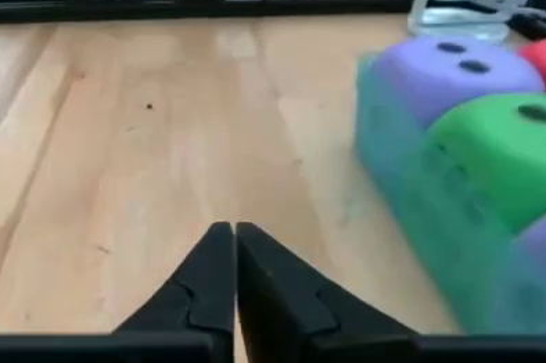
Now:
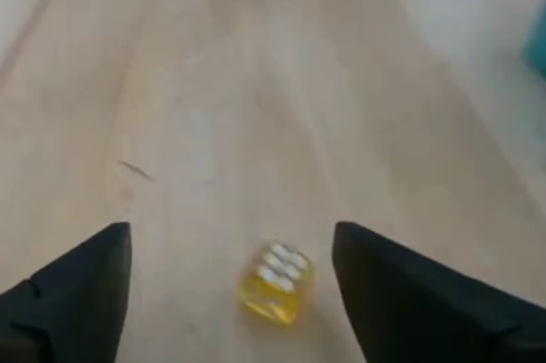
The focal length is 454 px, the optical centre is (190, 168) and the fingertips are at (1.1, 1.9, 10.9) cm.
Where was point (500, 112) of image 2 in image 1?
[324, 190]
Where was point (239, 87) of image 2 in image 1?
[166, 192]
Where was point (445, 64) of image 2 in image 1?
[301, 159]
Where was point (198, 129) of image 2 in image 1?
[140, 221]
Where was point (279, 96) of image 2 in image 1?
[190, 194]
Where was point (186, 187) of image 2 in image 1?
[130, 258]
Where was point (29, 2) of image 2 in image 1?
[37, 145]
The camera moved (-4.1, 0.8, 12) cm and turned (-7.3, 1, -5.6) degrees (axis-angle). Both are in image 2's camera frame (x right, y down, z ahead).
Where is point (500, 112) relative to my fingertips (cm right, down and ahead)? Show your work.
Same point in image 1: (324, 190)
Lens distortion: small
Without the rotation = (324, 190) rotated by (7.3, -1, 5.6) degrees = (316, 145)
Parallax in x = 316 − 500 = -184 px
Pixels from centre = 316 − 190 = 126 px
Depth = (focal length × move right − pixels from centre × move ahead) ÷ parallax = (454 × (-4.1) − 126 × 12) ÷ (-184) = (-1861.4 − 1512) ÷ (-184) = -3373.4 ÷ (-184) = 18.3 cm
Right of the camera ≈ 12.7 cm
Down from the camera ≈ -2.3 cm
Offset = (right, down, depth) − fingertips = (12.7, -2.3, 18.3) − (1.1, 1.9, 10.9) = (11.6, -4.2, 7.4) cm
Would the fingertips close on that exact spot? no
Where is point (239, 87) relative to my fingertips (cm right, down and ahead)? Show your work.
Same point in image 1: (166, 192)
Lens distortion: small
Without the rotation = (166, 192) rotated by (7.3, -1, 5.6) degrees = (159, 131)
Parallax in x = 159 − 239 = -80 px
Pixels from centre = 159 − 190 = -31 px
Depth = (focal length × move right − pixels from centre × move ahead) ÷ parallax = (454 × (-4.1) − (-31) × 12) ÷ (-80) = (-1861.4 − (-372)) ÷ (-80) = -1489.4 ÷ (-80) = 18.6 cm
Right of the camera = (x − centre x) × depth ÷ focal length = (239 − 190) × 18.6 ÷ 454 = 2.0 cm
Down from the camera = (y − centre y) × depth ÷ focal length = (87 − 168) × 18.6 ÷ 454 = -3.3 cm
Offset = (right, down, depth) − fingertips = (2.0, -3.3, 18.6) − (1.1, 1.9, 10.9) = (0.9, -5.2, 7.7) cm
Would the fingertips close on that exact spot? no
